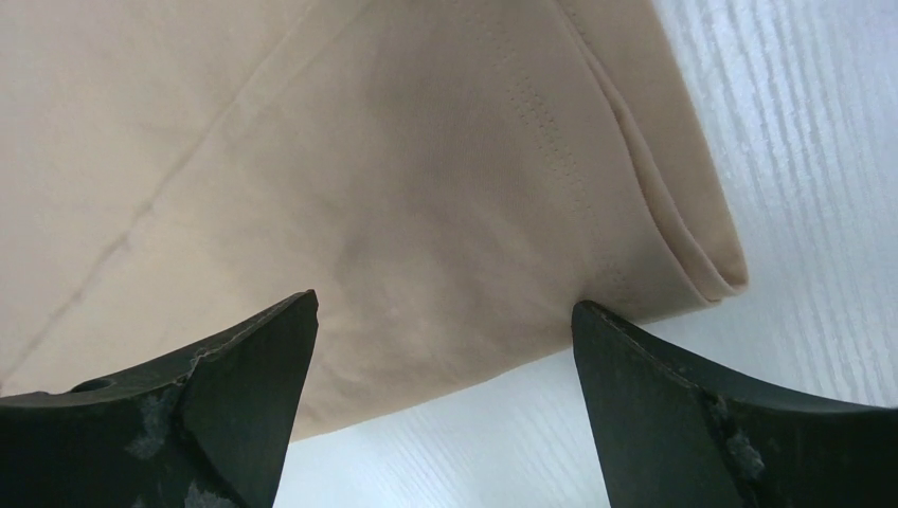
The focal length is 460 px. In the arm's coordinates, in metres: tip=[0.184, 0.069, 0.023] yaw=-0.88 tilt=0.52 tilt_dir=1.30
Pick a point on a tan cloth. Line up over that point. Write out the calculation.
Tan cloth: at (431, 159)
Spot straight below the gripper: (452, 292)
Offset right in the picture ≈ -0.008 m
Offset up in the picture ≈ 0.045 m
Picture right, in the arm's axes = (cos(yaw), sin(yaw)) = (cos(-0.88), sin(-0.88)) = (0.637, -0.771)
Picture up, in the arm's axes = (-sin(yaw), cos(yaw)) = (0.771, 0.637)
Move = offset right × picture right + offset up × picture up = -0.008 × (0.637, -0.771) + 0.045 × (0.771, 0.637) = (0.030, 0.035) m
New position = tip + move = (0.184, 0.069) + (0.030, 0.035) = (0.214, 0.104) m
Distance to move = √(0.030² + 0.035²) = 0.046 m
Lined up before moving (within 0.02 m)? 0.046 ≥ 0.02, so no
